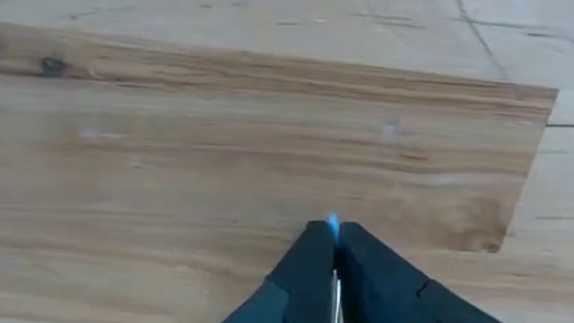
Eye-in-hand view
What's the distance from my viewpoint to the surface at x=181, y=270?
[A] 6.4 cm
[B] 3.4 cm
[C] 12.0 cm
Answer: [C]
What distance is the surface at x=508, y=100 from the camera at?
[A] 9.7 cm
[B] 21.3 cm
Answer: [A]
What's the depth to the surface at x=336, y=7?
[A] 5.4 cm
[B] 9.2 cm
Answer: [B]
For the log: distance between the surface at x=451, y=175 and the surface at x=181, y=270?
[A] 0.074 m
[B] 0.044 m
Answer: [A]
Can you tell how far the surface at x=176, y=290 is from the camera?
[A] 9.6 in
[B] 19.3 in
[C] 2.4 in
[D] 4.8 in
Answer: [D]
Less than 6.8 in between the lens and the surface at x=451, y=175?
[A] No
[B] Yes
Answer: [B]
